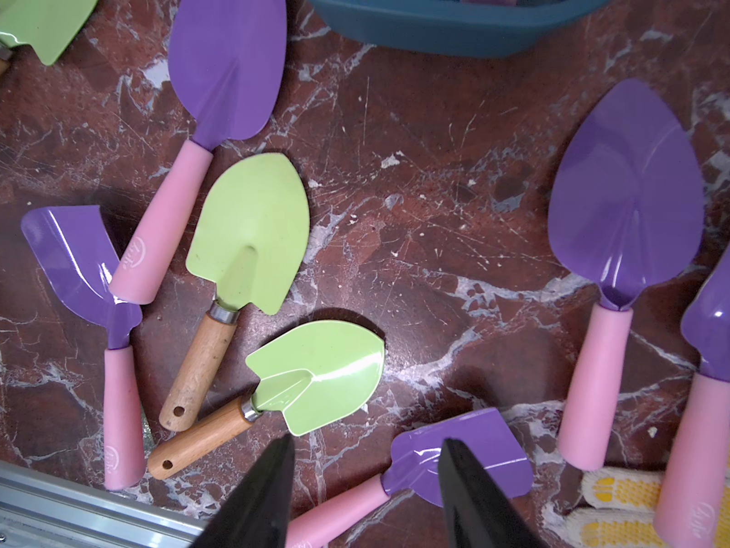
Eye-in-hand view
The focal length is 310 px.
depth from camera for the surface at 313,430
[cm] Leave out the unit. Answer: 24.3
For this image, is the surface at 629,429 less than 30 cm away from the camera? True or false? Answer: True
Estimate how far from the lens the surface at 190,333 is. [cm] Leave out the unit. Answer: 23.8
Camera distance of the surface at 390,287? [cm] Leave out the unit. Answer: 20.9
Give the 3D distance separating the surface at 541,313 and the surface at 313,430. [cm] Leave out the unit. Answer: 18.5
